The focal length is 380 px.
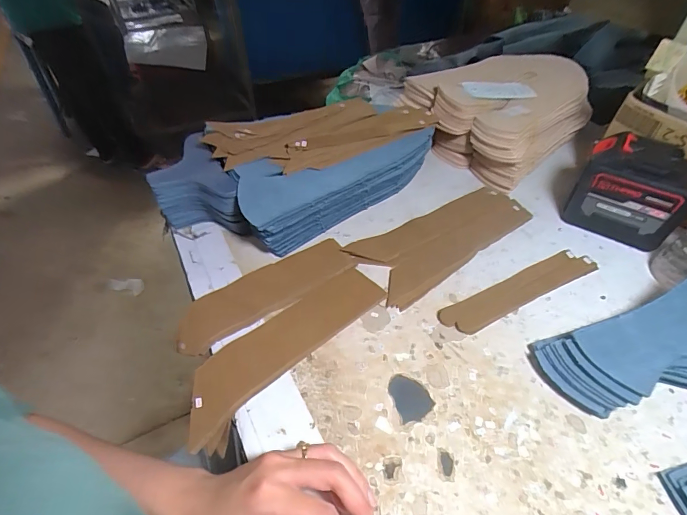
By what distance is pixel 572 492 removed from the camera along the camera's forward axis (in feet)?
0.969

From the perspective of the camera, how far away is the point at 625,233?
0.467 m

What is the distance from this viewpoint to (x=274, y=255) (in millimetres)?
463

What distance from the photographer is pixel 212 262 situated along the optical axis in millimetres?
459

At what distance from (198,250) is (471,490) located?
380mm

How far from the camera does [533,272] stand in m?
0.440

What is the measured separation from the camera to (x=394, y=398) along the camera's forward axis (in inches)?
13.54

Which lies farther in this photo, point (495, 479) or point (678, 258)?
point (678, 258)

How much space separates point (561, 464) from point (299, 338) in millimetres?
248

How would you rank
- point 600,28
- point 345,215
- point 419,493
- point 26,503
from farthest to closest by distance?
point 600,28 → point 345,215 → point 419,493 → point 26,503

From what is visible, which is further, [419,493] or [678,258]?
[678,258]

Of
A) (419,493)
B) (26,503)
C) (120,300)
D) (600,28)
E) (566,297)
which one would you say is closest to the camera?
(26,503)

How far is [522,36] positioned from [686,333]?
143.8cm

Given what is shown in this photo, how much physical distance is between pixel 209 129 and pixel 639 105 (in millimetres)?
543

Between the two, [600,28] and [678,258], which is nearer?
[678,258]

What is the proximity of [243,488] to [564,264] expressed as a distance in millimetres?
408

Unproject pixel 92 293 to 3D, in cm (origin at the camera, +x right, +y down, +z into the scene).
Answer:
(-107.0, 15.4, 162.8)

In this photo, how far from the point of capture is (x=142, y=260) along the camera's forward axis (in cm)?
170.8

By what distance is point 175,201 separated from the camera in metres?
0.480

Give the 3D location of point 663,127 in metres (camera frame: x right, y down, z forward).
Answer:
(0.378, -0.154, 0.452)

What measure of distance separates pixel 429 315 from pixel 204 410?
238mm

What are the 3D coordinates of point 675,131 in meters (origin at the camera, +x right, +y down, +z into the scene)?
(0.387, -0.147, 0.445)

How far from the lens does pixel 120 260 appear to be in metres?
1.757
